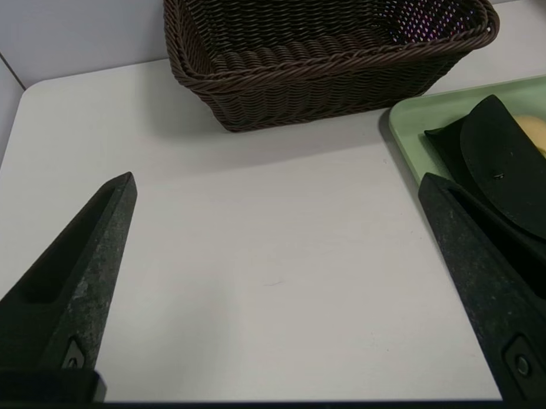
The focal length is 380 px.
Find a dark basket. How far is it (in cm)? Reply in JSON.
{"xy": [273, 75], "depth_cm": 31.2}
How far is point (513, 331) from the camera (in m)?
0.08
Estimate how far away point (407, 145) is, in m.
0.38
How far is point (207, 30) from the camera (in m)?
0.45
